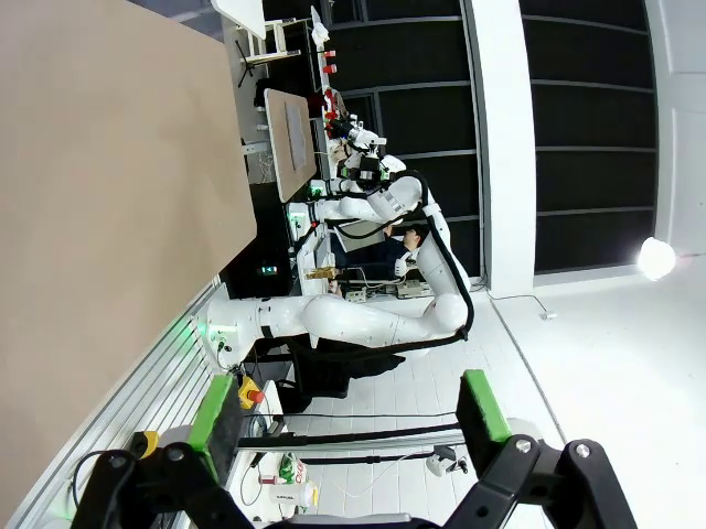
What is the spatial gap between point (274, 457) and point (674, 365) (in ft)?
12.791

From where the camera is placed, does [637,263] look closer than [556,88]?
No

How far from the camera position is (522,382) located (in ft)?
11.125

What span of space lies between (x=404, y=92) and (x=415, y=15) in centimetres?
106.0

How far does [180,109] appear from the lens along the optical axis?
74.2cm

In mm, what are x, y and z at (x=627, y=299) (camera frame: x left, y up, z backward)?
(-3599, -349, -4324)

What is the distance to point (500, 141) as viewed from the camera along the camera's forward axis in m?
4.543

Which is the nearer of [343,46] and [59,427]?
[59,427]

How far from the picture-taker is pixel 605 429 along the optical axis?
102.75 inches

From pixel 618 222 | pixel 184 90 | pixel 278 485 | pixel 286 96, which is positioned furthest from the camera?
pixel 618 222

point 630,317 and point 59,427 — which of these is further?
point 630,317

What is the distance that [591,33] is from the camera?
4115 mm

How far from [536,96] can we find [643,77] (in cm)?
203.8

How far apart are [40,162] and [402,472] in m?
2.732

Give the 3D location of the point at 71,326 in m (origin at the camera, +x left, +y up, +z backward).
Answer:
(0.350, -0.068, -0.411)

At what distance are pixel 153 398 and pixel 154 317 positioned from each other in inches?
10.94

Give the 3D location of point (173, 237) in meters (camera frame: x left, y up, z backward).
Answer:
(0.334, 0.066, -0.703)

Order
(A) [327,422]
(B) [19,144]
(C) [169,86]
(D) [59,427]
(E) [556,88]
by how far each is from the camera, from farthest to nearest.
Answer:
(E) [556,88]
(A) [327,422]
(C) [169,86]
(D) [59,427]
(B) [19,144]

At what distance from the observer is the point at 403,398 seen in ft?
11.479

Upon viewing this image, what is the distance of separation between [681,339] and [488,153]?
324.8cm

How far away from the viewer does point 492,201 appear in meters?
4.790

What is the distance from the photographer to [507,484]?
0.281 feet

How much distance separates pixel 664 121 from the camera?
436.5 centimetres
